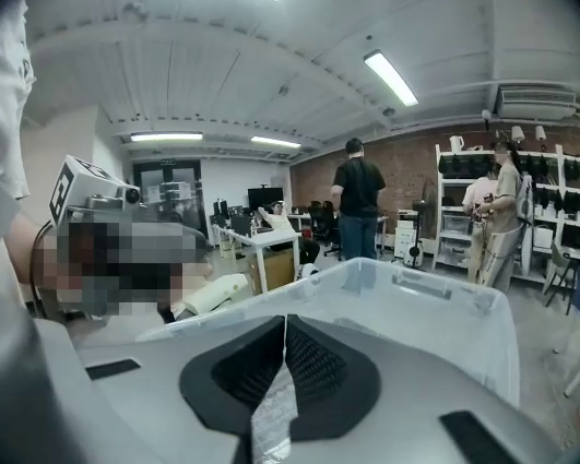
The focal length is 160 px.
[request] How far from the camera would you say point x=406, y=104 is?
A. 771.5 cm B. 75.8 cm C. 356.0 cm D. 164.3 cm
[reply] D
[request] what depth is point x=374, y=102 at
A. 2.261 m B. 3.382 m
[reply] A
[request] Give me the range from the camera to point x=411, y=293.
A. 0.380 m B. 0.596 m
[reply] A
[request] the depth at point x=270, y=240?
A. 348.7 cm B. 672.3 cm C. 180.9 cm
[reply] C
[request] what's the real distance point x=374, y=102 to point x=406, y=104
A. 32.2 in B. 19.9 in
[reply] A
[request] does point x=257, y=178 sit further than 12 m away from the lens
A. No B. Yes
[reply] A
